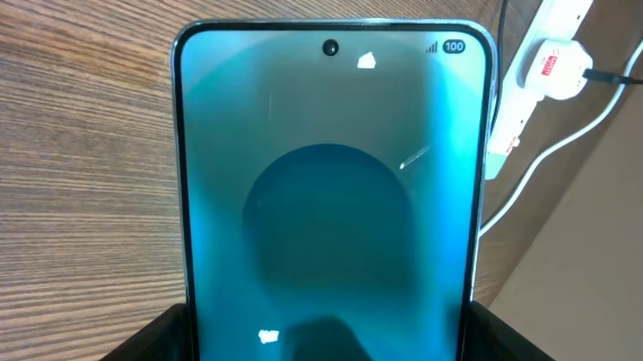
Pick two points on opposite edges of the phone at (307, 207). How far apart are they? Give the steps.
Physical span ≈ 6.9 cm
Edge pixels: (181, 209), (479, 206)
Span in pixels = √((479 − 181)² + (209 − 206)²) = 298 px
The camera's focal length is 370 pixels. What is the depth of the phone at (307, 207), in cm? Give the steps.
Distance = focal length × physical span / span in pixels = 370 × 6.9 / 298 = 8.6 cm
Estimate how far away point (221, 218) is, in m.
0.09
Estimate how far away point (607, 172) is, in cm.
65.9
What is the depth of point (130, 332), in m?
0.25
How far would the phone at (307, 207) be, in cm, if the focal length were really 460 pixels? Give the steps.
Distance = focal length × physical span / span in pixels = 460 × 6.9 / 298 = 10.7 cm
